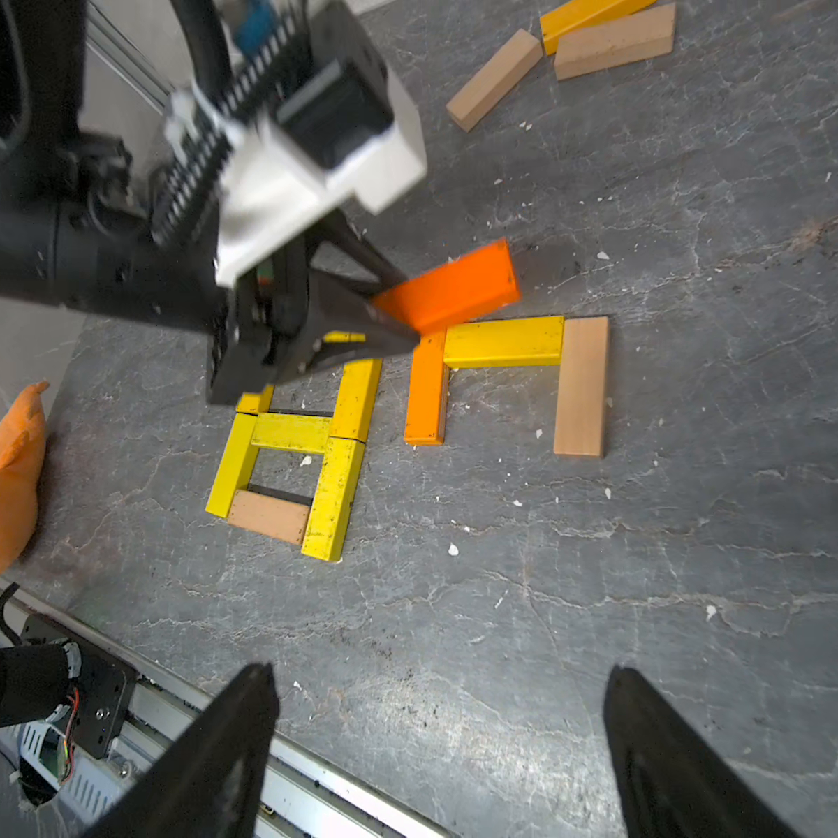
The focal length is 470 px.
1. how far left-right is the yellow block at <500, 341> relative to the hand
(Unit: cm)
3.7 cm right
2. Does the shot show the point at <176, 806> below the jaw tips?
yes
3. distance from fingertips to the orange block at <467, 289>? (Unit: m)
about 0.176 m
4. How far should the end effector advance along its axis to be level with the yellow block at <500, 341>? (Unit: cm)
about 26.9 cm
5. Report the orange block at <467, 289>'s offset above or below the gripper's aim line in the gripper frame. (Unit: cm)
3.8 cm up
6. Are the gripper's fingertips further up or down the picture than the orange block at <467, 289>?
down
